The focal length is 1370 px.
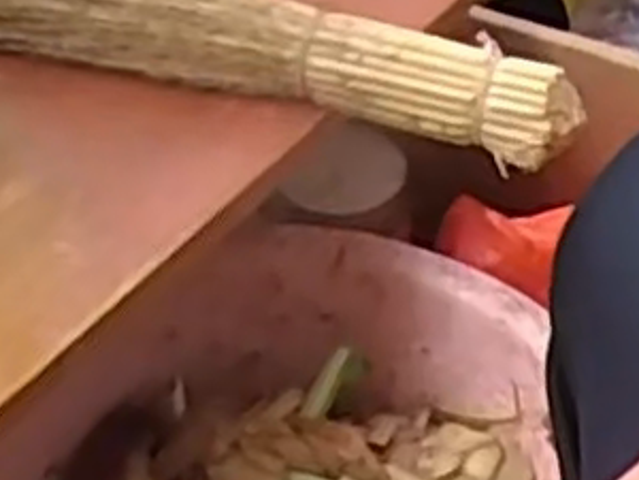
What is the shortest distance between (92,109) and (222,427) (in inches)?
7.22

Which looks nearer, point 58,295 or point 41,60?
point 58,295

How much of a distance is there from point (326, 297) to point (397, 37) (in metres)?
0.187

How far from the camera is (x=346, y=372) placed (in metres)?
0.725

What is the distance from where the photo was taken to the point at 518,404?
702mm

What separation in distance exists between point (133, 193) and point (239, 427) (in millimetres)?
167

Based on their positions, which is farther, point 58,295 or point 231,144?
point 231,144

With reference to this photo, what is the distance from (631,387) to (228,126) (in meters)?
0.295

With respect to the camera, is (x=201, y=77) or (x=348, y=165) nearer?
(x=201, y=77)

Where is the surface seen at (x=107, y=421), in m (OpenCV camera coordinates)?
(-0.117, 0.100, 0.754)

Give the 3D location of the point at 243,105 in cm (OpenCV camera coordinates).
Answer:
(-3.6, -6.3, 64.0)

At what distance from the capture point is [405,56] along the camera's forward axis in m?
0.607

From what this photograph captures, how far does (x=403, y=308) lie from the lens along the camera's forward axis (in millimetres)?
732

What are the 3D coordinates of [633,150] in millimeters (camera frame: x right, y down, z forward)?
(92, -26, 399)

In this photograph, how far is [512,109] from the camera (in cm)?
60.0

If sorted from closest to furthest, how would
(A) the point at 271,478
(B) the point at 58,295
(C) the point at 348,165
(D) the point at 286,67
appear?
1. (B) the point at 58,295
2. (D) the point at 286,67
3. (A) the point at 271,478
4. (C) the point at 348,165

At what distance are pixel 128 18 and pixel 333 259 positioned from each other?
0.185m

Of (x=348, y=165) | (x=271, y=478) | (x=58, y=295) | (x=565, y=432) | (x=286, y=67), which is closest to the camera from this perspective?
(x=565, y=432)

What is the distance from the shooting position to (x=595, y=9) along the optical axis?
931mm

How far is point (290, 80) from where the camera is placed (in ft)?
2.032

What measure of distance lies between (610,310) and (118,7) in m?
0.317

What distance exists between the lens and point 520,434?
70.4cm

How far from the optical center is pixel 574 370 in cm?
39.2
